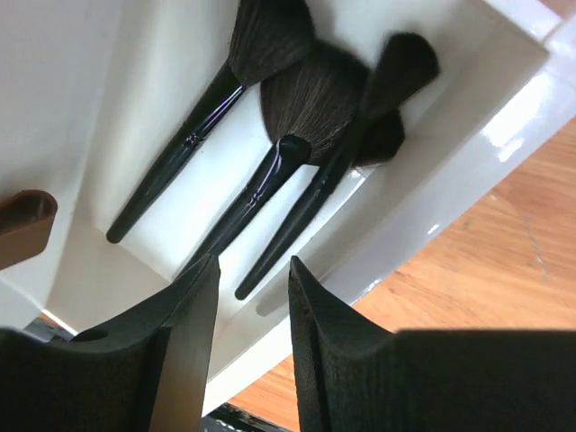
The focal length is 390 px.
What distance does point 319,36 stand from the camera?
16.6 cm

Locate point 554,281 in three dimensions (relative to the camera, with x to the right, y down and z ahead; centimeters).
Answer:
(12.9, 3.2, 19.3)

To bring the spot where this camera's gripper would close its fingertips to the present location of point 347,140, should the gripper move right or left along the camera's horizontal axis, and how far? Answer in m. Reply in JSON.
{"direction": "right", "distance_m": 0.041}

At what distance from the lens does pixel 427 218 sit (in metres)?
0.153

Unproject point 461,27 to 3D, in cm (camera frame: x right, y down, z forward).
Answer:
(6.6, -7.2, 15.0)

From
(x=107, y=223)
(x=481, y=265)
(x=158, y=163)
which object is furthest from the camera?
(x=107, y=223)

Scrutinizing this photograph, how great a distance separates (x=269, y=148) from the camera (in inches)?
7.69

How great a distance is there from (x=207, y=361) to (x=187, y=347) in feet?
0.100

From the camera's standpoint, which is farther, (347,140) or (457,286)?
(457,286)

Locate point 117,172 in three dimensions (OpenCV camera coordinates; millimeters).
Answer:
(-109, -28, 240)

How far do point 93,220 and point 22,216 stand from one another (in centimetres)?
14.8

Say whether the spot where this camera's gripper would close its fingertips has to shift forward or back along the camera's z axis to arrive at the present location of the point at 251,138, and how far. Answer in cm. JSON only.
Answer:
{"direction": "forward", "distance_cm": 5.2}

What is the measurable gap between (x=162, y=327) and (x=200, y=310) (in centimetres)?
2.9

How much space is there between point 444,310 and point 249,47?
0.564ft

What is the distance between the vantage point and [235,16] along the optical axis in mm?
173

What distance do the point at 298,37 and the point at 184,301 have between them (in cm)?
11.7

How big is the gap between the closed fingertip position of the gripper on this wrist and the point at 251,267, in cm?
9.2

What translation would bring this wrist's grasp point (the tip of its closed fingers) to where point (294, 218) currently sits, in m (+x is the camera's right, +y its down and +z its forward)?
(0.018, -0.018, 0.056)

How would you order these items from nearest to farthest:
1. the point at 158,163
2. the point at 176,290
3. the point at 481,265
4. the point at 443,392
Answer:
the point at 443,392 → the point at 176,290 → the point at 481,265 → the point at 158,163

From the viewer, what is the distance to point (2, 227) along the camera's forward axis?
113mm

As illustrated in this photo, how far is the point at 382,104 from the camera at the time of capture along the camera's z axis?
0.523 ft

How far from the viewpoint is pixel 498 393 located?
0.102ft

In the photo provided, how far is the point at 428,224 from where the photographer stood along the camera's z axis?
0.154 meters

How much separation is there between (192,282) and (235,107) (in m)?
0.114

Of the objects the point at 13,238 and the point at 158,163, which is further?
the point at 158,163

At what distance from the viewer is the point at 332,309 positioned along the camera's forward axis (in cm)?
9.2

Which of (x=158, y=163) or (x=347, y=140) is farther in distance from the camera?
(x=158, y=163)
